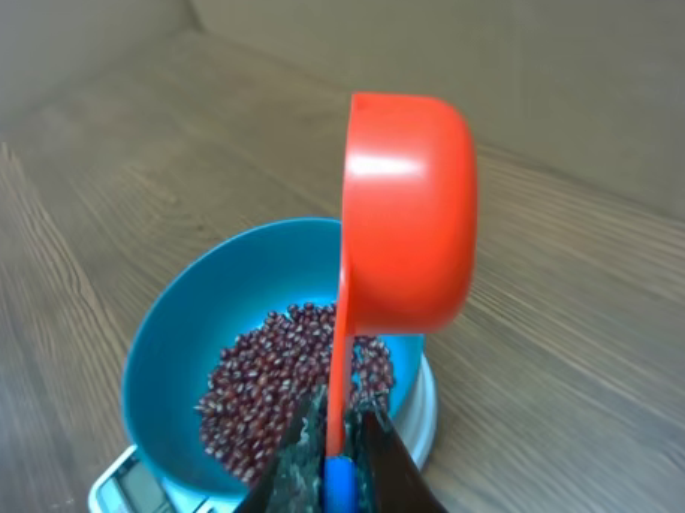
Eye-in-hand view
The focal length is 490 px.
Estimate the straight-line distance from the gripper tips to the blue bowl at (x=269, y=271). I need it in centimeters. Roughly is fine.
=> 25 cm.
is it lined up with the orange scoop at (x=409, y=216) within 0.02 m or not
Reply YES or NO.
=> NO.
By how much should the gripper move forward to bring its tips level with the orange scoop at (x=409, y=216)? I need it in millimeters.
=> 17 mm.
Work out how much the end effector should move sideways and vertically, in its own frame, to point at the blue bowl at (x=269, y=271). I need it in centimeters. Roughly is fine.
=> 6 cm left, 9 cm down.
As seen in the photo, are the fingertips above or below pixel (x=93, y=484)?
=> Above.
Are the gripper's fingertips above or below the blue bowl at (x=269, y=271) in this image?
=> Below.
